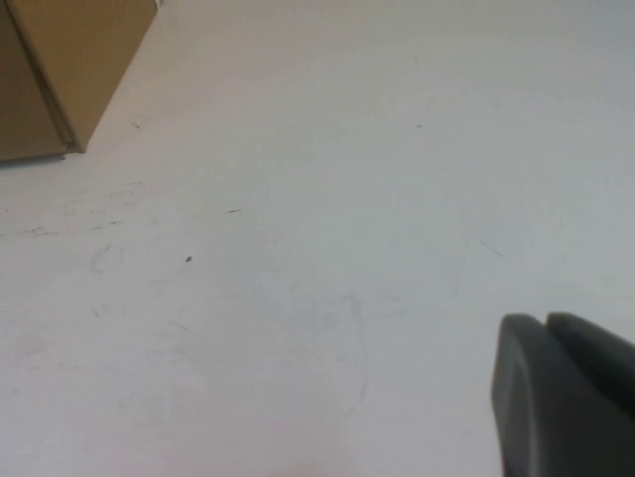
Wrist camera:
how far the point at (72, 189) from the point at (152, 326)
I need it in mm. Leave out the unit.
148
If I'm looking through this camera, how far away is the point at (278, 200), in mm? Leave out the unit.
362
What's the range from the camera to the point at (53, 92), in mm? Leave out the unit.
404
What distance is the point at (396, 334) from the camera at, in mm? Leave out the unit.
276
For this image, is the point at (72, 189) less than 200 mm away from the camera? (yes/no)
no
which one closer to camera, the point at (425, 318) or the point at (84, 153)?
point at (425, 318)
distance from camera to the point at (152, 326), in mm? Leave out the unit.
298
